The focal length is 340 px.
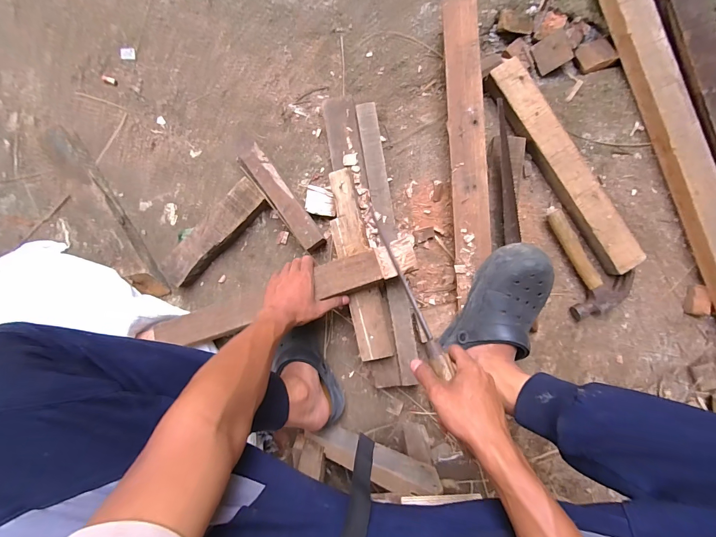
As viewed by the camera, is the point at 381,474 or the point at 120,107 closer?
the point at 381,474

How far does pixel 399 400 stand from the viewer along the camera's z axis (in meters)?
0.705

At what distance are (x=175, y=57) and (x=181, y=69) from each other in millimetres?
26

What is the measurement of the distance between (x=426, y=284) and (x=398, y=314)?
0.315 feet

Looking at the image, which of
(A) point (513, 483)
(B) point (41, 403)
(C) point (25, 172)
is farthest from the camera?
(C) point (25, 172)

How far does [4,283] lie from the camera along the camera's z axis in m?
0.648

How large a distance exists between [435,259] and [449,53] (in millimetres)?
374

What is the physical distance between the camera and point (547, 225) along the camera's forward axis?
0.665 meters

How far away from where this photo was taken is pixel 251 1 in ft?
2.257

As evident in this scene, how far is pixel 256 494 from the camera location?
321 mm

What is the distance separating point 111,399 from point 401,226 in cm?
53.4

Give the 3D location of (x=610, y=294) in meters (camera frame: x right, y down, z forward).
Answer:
(0.474, 0.049, 0.641)

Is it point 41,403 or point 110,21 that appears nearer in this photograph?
point 41,403

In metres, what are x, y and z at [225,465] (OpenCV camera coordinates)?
(-0.107, 0.160, 0.276)

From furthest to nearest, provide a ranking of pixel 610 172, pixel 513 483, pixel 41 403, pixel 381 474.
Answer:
pixel 610 172 → pixel 381 474 → pixel 513 483 → pixel 41 403

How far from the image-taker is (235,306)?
62.5 cm

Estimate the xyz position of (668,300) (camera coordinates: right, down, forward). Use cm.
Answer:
(61.0, 6.3, 67.0)

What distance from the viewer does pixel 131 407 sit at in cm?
30.2

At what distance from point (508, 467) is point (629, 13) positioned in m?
0.783

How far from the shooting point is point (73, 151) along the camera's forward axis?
2.257 ft

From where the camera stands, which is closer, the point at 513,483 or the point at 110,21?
the point at 513,483

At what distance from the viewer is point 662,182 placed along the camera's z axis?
25.55 inches

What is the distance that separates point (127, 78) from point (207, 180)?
0.276 metres
